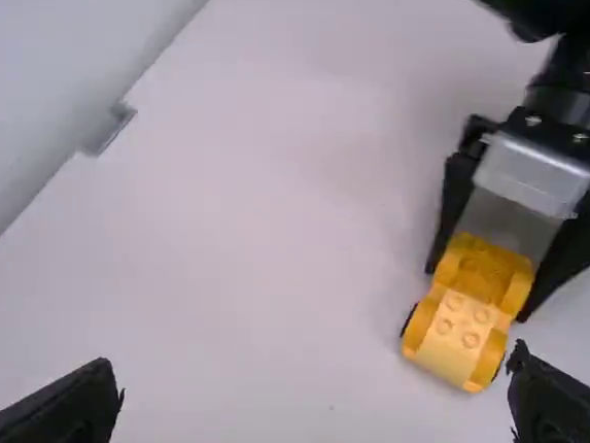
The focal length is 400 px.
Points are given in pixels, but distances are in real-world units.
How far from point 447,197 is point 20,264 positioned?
36.7 cm

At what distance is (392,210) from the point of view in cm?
31.4

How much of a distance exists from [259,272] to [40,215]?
23.2 cm

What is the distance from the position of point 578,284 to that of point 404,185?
0.14 m

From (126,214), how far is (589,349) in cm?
37.1

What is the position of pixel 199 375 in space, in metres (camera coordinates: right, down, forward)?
(-0.069, 0.111, 0.289)

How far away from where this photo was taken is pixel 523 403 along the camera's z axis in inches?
3.36

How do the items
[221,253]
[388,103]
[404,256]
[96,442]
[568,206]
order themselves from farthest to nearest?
[388,103]
[221,253]
[404,256]
[568,206]
[96,442]

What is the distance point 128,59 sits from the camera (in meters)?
0.45

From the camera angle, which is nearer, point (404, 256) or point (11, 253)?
point (404, 256)

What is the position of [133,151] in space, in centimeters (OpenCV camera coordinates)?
(-15.8, -6.8, 40.1)

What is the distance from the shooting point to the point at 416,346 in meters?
0.24

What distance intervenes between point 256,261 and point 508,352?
19.0cm

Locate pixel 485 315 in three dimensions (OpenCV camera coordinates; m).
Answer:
(0.112, 0.055, 0.229)

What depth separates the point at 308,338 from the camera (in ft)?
0.93

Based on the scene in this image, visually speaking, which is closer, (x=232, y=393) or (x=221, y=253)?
(x=232, y=393)

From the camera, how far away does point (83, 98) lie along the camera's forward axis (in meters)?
0.43

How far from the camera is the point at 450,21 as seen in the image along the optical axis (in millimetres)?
391

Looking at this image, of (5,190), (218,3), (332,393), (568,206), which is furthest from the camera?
(218,3)

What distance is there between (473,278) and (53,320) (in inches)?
12.90

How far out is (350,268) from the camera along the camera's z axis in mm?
301

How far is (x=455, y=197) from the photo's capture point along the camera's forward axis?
23.9cm
